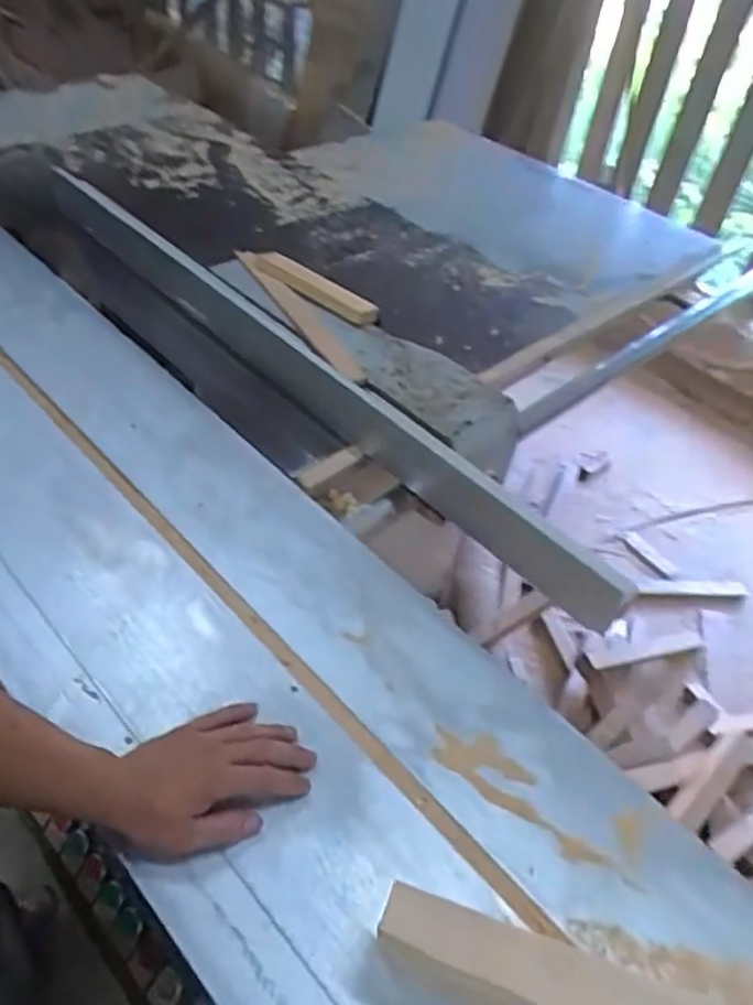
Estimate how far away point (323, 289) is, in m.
1.071
